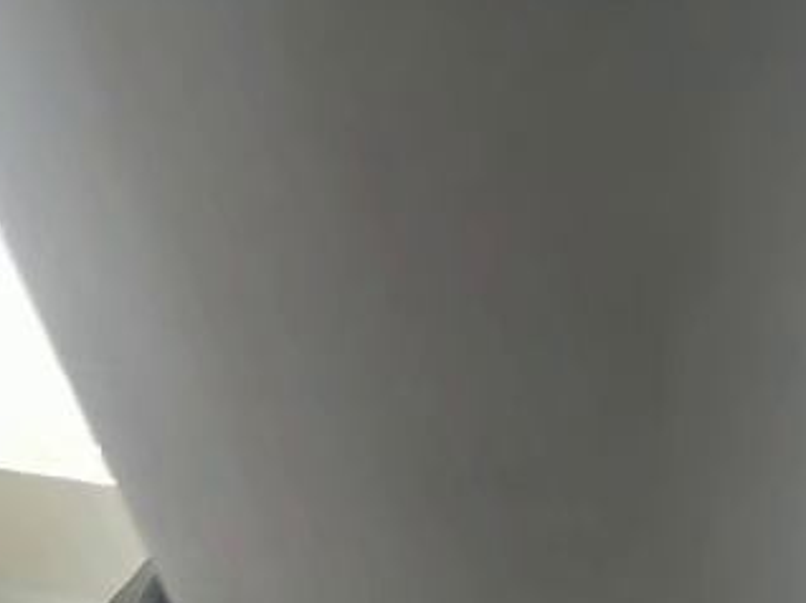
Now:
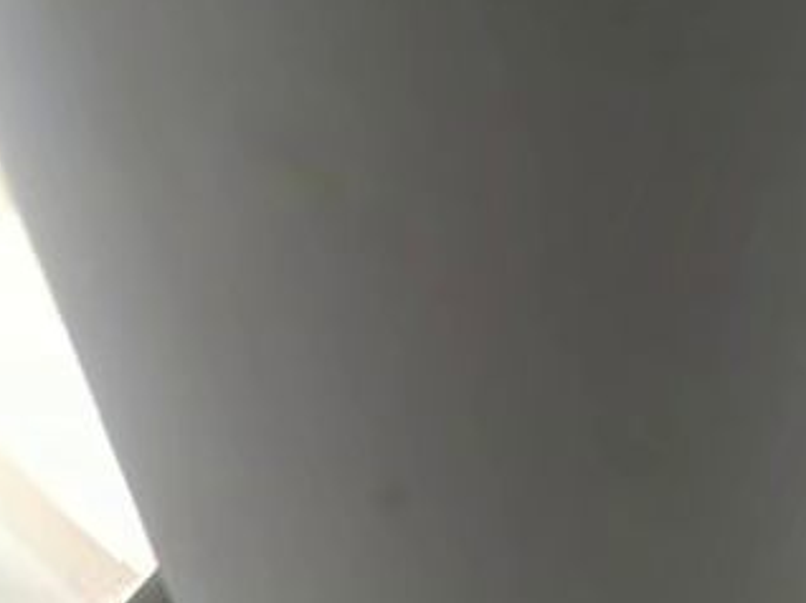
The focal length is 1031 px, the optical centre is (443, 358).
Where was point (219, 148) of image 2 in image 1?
out of view
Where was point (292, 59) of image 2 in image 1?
out of view
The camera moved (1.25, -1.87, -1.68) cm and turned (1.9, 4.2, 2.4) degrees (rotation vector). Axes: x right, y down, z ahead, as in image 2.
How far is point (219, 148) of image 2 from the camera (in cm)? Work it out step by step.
In image 1: out of view, so can't triangulate
Depth by eye ≈ 4.7 cm
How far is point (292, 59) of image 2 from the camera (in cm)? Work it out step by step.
In image 1: out of view, so can't triangulate
Depth by eye ≈ 4.4 cm
